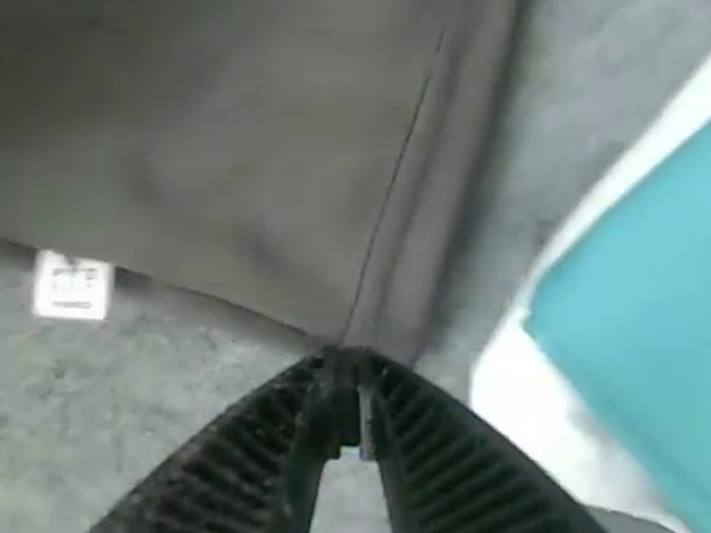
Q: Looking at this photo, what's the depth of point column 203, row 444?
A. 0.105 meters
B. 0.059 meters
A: A
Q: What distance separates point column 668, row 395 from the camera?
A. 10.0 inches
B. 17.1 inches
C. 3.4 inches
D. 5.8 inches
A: D
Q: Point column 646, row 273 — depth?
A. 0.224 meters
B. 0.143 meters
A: B
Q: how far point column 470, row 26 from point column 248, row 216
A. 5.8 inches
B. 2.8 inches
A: B
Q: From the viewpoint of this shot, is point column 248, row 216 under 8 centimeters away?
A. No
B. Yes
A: A
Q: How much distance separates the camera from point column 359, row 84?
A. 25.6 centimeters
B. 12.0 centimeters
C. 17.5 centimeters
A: C
